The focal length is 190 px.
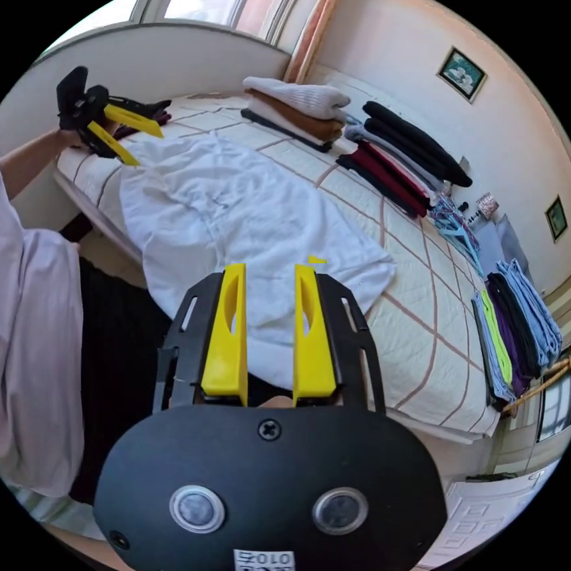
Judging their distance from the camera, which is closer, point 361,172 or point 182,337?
point 182,337

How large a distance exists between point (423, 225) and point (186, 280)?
29.22 inches

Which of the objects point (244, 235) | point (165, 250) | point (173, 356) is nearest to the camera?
point (173, 356)

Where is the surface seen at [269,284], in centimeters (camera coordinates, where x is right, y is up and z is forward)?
(-2.0, 0.2, 23.1)

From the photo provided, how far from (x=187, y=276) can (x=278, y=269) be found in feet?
0.385

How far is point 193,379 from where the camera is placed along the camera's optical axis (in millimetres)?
58

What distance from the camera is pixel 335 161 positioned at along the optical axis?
0.526 m

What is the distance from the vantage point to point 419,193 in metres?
0.444

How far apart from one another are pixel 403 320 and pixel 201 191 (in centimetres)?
38.6

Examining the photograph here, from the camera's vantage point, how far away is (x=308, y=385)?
0.200 feet

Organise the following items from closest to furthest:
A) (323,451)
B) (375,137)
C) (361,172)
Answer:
(323,451) → (375,137) → (361,172)

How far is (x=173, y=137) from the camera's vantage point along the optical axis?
32.5cm

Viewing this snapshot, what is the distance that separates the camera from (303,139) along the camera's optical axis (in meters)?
0.517

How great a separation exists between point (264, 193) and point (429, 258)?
465mm

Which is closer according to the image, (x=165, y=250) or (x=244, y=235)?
(x=165, y=250)

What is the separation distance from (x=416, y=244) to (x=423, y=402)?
38.3cm

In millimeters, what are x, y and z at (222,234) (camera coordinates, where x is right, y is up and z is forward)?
(-82, 67, 230)

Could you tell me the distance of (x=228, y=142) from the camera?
35.7 centimetres

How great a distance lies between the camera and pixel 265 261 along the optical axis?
23.5 cm

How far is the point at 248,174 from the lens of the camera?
304 millimetres

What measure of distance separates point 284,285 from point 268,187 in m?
0.189

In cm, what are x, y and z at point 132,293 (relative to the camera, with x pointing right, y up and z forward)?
(-20.0, -0.9, 19.4)
